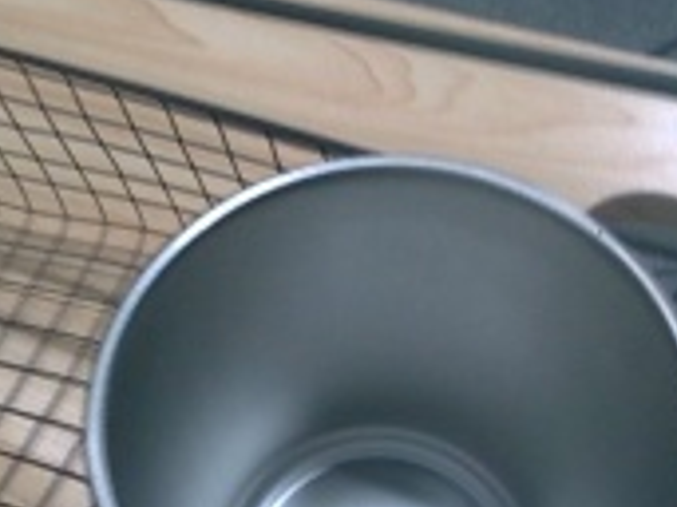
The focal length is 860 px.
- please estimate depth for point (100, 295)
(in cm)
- 25.7 centimetres
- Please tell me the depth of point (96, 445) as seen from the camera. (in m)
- 0.109 metres
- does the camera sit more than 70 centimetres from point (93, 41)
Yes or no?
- no
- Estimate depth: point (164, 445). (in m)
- 0.130 metres
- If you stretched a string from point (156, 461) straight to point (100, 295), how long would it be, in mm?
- 137 millimetres
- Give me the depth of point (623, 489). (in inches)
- 4.9 inches
